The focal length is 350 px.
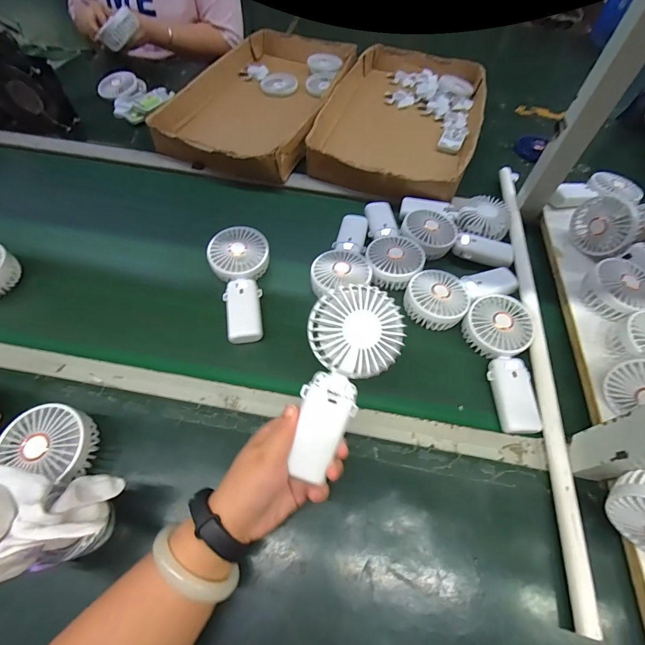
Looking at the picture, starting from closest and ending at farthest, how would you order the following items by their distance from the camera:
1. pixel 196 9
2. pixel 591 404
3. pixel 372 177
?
pixel 591 404 → pixel 372 177 → pixel 196 9

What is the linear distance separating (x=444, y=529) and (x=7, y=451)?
1.504 feet

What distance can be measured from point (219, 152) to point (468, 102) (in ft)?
1.974

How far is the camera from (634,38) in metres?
0.412

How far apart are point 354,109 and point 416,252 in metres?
0.448

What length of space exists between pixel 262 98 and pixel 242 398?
0.708 m

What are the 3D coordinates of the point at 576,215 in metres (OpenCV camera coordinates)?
(0.405, -0.171, 0.562)

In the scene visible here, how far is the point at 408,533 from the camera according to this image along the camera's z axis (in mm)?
367

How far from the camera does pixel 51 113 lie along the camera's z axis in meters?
0.702

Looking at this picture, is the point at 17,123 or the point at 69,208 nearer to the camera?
the point at 17,123

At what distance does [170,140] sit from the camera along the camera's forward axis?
658mm

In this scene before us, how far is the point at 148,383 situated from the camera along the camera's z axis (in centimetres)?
44.3

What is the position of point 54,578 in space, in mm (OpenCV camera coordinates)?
(-254, 243, 335)

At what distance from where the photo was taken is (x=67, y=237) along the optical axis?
3.032 ft

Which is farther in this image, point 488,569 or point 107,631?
point 488,569

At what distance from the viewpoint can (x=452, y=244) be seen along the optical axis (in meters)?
0.564

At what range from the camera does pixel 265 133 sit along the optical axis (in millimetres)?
676

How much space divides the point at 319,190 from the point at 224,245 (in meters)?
0.247

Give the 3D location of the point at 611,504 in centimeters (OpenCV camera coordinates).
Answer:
(28.0, 17.6, 34.2)

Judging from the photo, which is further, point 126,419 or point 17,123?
point 17,123

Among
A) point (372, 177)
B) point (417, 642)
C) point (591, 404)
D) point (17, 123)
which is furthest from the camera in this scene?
point (17, 123)

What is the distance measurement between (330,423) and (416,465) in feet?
0.500

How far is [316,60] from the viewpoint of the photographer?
2.865 feet
